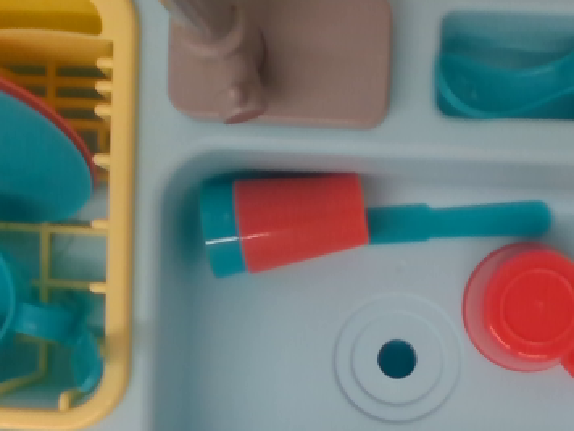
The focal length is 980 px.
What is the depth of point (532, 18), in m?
0.388
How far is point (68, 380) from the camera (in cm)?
44.5
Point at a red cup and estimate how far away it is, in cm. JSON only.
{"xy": [528, 292], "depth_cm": 40.6}
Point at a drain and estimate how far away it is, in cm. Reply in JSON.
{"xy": [399, 347], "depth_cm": 45.5}
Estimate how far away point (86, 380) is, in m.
0.367
